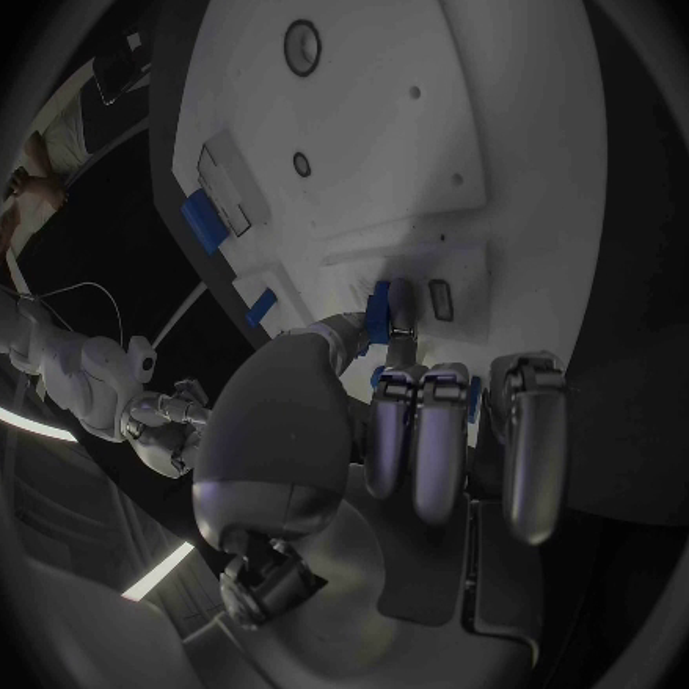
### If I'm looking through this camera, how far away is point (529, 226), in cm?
6.1 cm

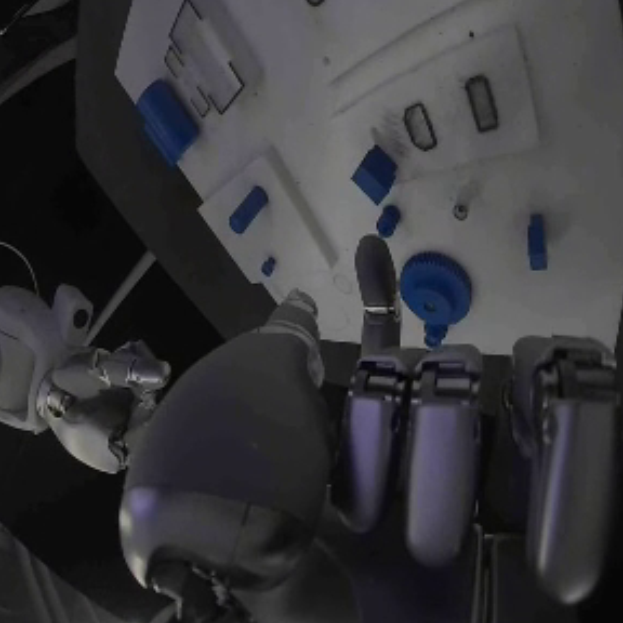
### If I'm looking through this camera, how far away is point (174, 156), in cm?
23.4 cm

